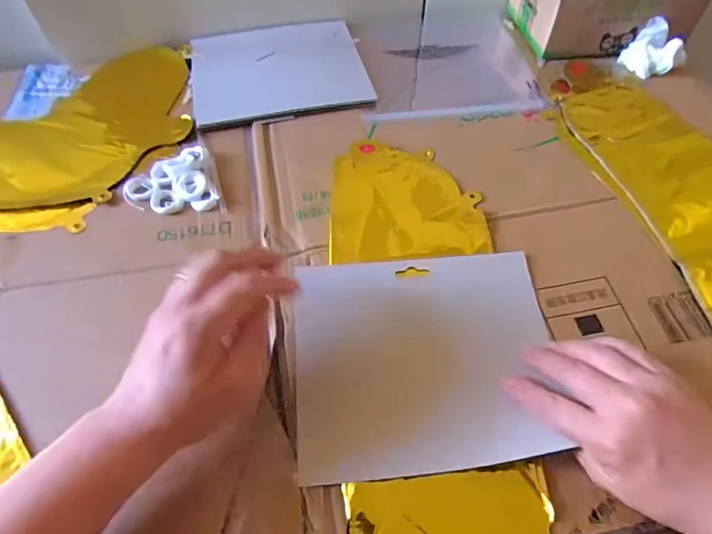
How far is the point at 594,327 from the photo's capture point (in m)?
0.358

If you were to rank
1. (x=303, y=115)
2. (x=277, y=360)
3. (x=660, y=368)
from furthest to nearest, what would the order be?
(x=303, y=115)
(x=277, y=360)
(x=660, y=368)

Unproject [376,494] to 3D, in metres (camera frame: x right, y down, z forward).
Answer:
(0.013, 0.146, 0.294)

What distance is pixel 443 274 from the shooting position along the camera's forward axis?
1.236ft

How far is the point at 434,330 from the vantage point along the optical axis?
0.360 m

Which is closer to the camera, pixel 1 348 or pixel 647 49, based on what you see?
pixel 1 348

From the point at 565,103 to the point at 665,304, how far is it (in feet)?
0.830

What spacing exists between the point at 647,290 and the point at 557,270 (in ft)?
0.236

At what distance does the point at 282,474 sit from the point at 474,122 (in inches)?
15.26

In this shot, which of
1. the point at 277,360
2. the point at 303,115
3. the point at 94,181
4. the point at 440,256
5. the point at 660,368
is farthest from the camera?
the point at 303,115

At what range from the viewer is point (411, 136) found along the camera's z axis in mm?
481

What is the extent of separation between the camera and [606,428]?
0.259 m

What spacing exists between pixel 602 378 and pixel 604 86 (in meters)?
0.370

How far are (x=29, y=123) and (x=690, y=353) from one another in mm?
662

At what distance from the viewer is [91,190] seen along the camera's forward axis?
433 millimetres

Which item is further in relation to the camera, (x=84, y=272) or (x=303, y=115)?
(x=303, y=115)

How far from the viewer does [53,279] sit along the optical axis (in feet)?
1.282

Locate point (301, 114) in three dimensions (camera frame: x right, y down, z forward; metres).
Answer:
(-0.060, -0.169, 0.507)

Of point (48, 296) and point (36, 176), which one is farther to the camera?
point (36, 176)

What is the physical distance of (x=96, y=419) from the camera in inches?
9.90

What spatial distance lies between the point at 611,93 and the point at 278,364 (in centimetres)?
45.1

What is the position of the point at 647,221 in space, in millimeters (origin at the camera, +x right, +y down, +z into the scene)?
(260, -41, 408)

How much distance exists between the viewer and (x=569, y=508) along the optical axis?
0.951 feet
